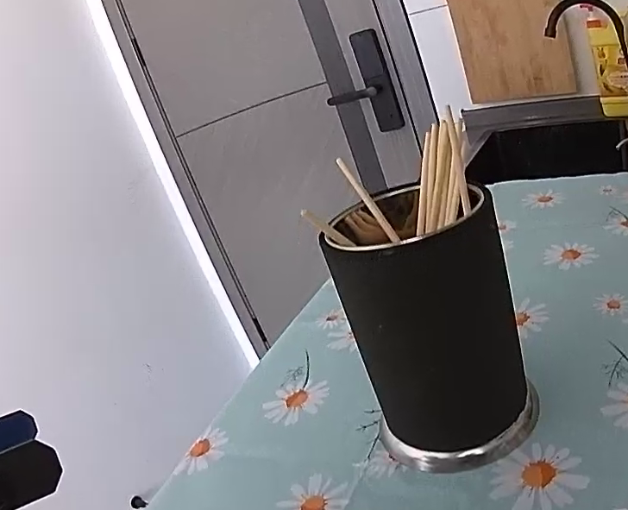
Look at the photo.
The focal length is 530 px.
How far from the camera would you say the point at (x=61, y=24) is (feet)? Reply in plain English.
It's 4.8 ft away.
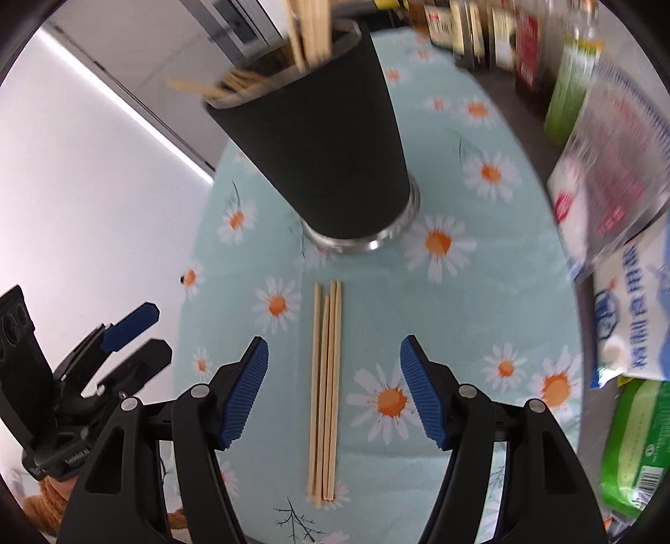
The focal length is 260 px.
How far from the camera would you say the point at (x=475, y=267) is (feet)? Reply in plain English.
It's 0.6 ft away.
